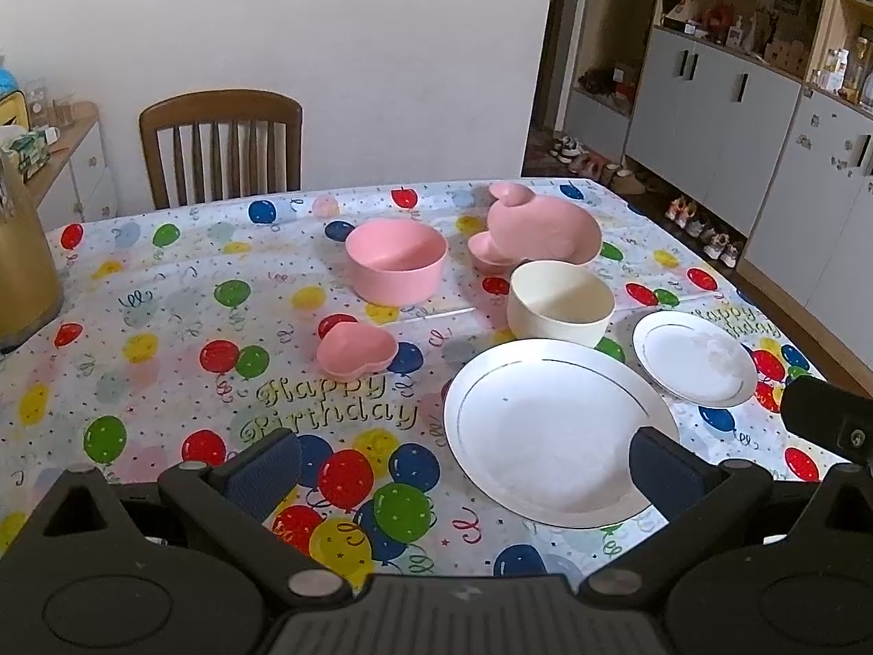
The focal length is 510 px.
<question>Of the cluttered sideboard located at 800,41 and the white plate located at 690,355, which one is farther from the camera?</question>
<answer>That's the cluttered sideboard.</answer>
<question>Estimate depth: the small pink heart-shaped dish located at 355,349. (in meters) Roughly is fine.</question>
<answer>About 0.48 meters.</answer>
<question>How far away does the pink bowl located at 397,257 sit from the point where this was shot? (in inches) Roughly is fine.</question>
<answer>Looks like 23 inches.</answer>
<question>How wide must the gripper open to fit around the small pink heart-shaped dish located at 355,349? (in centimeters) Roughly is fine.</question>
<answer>7 centimeters</answer>
